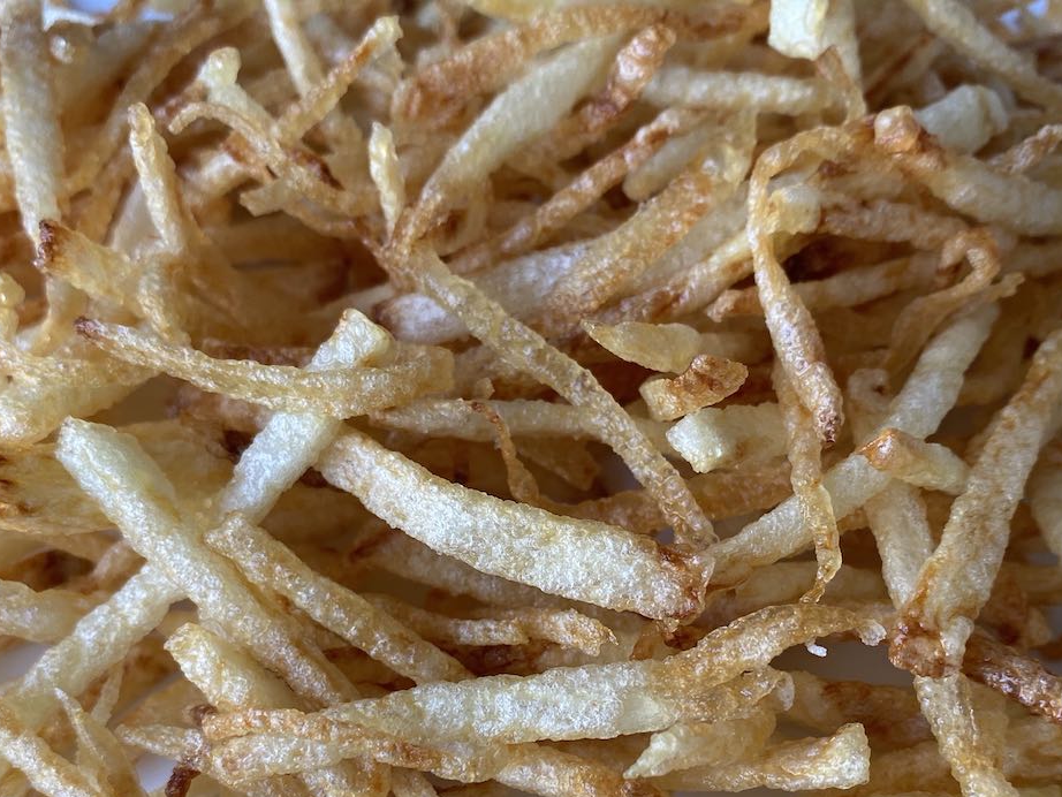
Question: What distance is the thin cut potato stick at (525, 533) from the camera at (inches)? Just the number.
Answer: 7.4

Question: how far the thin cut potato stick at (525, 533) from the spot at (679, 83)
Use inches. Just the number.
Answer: 2.5

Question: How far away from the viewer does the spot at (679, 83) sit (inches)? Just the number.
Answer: 8.6

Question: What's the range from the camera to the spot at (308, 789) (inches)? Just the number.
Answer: 7.8

